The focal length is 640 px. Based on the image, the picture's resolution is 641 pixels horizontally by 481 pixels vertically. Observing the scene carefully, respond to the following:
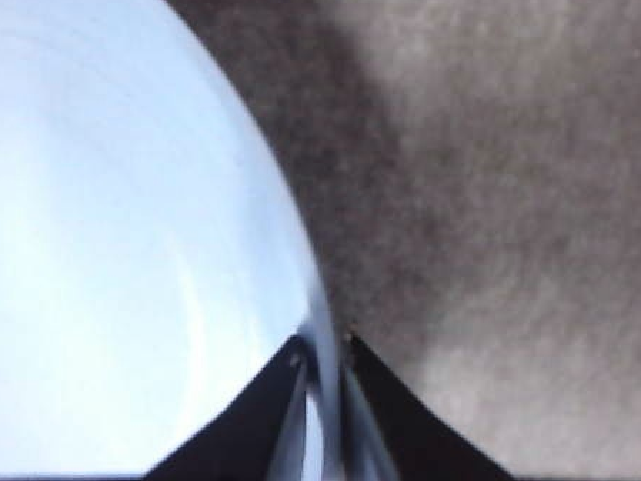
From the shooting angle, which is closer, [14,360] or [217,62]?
[217,62]

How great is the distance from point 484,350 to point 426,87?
5.3 cm

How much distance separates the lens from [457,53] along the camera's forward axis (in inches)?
4.58

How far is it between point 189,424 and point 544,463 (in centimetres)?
8.1

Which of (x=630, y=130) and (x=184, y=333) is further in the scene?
(x=184, y=333)

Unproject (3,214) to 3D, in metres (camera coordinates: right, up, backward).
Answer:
(-0.076, 0.006, -0.155)

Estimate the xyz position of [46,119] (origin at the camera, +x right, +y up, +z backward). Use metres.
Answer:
(-0.061, 0.027, -0.145)

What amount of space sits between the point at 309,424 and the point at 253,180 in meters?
0.050

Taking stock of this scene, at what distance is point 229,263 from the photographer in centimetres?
14.3

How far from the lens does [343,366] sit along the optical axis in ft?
0.379

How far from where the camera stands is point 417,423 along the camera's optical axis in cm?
9.4

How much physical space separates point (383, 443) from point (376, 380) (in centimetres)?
2.0

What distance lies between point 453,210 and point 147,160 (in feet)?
0.219

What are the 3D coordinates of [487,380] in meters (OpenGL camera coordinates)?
(0.034, -0.029, -0.132)

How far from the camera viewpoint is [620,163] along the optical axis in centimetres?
11.3

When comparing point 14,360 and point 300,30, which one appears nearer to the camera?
point 300,30

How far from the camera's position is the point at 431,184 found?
124 millimetres

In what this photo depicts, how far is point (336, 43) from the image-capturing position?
12.3 cm

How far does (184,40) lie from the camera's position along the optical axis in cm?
13.1

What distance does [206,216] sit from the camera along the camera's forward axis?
0.141 m

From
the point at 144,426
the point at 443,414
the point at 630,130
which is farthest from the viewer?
the point at 144,426

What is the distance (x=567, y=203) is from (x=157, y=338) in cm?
9.6

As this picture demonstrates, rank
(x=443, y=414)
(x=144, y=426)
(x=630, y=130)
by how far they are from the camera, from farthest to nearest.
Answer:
(x=144, y=426), (x=443, y=414), (x=630, y=130)
